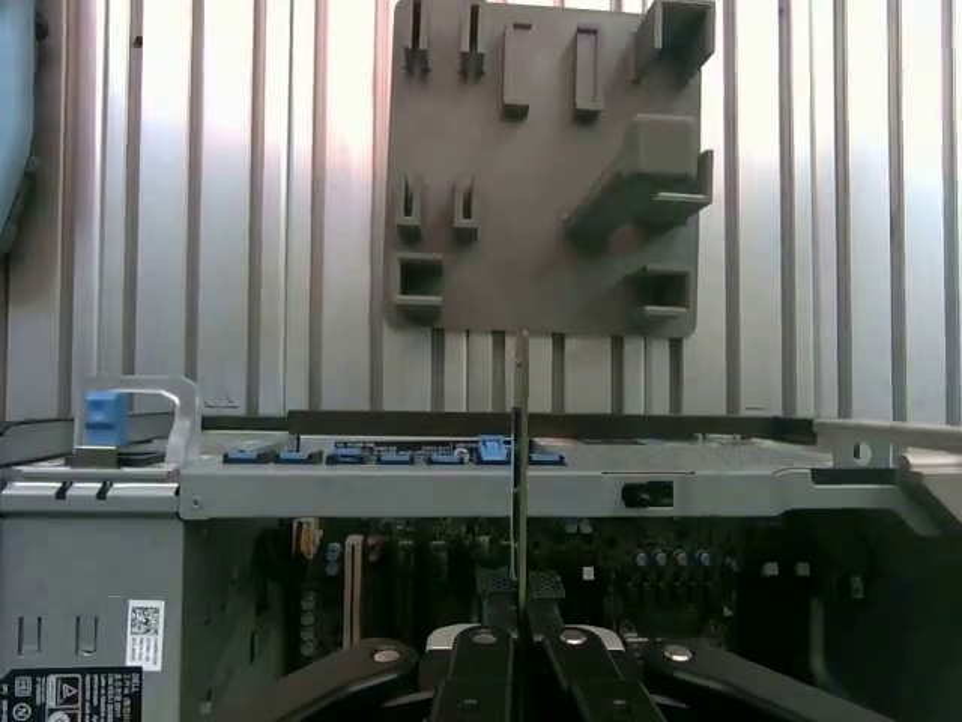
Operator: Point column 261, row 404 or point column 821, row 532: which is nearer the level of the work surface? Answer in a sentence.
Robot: The one that's lower is point column 261, row 404.
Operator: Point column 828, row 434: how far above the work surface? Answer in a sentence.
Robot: Relative to the work surface, the height of point column 828, row 434 is 0.067 m.
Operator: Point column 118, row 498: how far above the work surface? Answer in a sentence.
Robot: Measured up from the work surface, point column 118, row 498 is at 0.167 m.
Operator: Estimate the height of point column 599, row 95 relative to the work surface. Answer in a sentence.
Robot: Point column 599, row 95 is 0.018 m above the work surface.
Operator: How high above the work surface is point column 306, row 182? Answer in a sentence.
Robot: Point column 306, row 182 is 0.000 m above the work surface.
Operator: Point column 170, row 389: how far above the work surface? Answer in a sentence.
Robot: Measured up from the work surface, point column 170, row 389 is at 0.134 m.
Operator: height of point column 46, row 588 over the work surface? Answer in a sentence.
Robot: Measured up from the work surface, point column 46, row 588 is at 0.163 m.
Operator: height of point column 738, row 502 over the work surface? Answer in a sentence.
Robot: Relative to the work surface, the height of point column 738, row 502 is 0.168 m.
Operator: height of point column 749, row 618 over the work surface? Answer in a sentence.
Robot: Point column 749, row 618 is 0.017 m above the work surface.
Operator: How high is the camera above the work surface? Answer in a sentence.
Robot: The camera is 0.388 m above the work surface.
